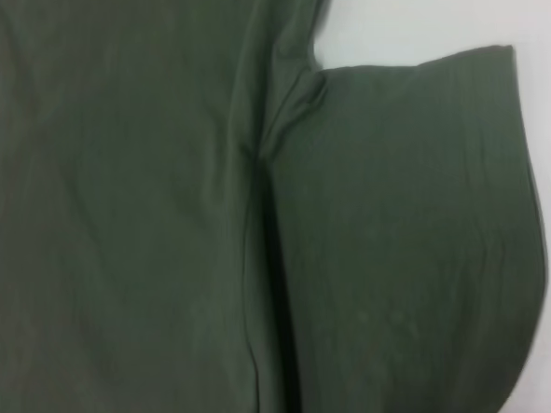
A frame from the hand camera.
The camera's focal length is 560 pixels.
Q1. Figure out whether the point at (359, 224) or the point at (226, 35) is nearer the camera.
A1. That would be the point at (359, 224).

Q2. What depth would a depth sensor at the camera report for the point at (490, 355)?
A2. The point at (490, 355) sits about 19.5 centimetres away.

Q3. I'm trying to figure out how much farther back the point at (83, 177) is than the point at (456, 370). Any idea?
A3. Estimated 10.3 centimetres.

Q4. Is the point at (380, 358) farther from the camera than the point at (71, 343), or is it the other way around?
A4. I think the point at (71, 343).

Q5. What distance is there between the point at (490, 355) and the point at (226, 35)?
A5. Close to 18.4 centimetres.

